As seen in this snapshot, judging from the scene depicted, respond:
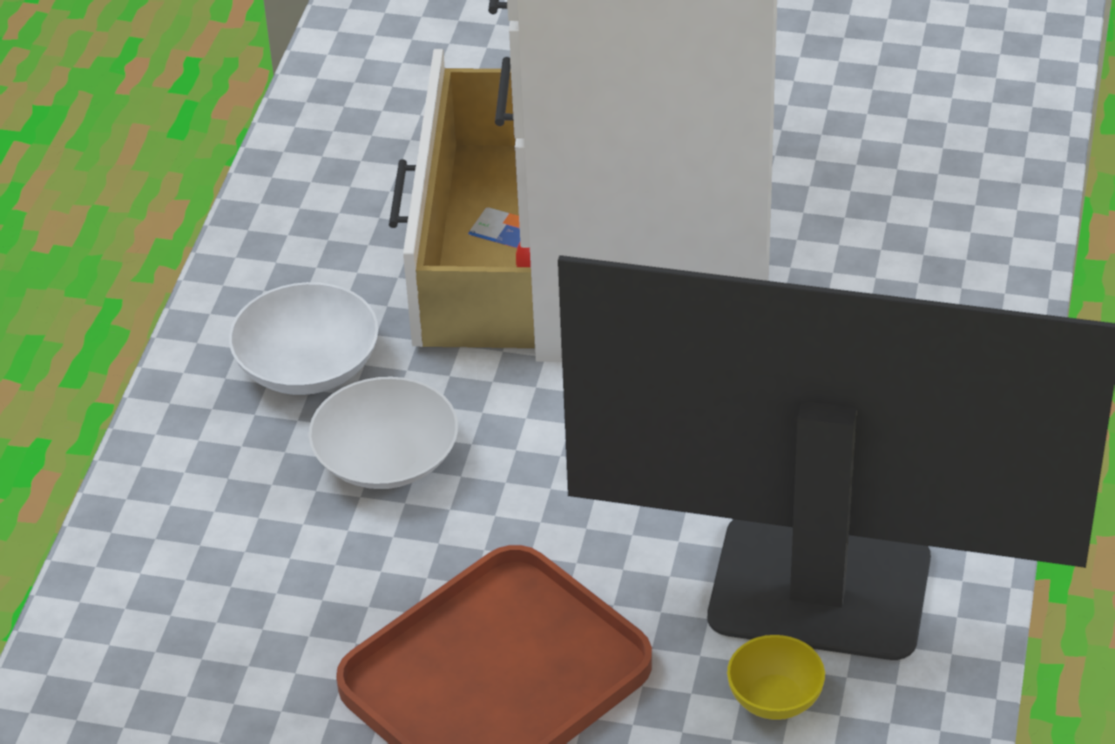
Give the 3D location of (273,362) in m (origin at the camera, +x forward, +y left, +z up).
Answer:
(3.115, 0.328, 0.011)

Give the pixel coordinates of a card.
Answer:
(497, 227)

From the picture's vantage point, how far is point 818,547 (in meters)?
2.76

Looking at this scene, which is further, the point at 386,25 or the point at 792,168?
the point at 386,25

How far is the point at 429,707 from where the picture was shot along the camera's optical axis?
274.5 cm

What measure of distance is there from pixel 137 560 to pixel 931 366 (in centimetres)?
89.8

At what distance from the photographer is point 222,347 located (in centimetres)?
314.3

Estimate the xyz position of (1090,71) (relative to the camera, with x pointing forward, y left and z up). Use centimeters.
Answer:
(346.2, -68.4, 38.7)

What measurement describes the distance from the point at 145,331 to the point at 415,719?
1900 mm

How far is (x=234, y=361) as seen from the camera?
3.13 m

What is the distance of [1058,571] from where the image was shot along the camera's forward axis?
4.06 metres

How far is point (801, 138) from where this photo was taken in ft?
11.10

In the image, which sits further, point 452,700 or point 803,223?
point 803,223

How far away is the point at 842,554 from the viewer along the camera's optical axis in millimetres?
2757

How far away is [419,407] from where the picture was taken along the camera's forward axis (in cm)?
303.0

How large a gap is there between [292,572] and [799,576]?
1.781 feet

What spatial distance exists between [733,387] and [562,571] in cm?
31.7

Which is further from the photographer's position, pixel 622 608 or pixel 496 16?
pixel 496 16
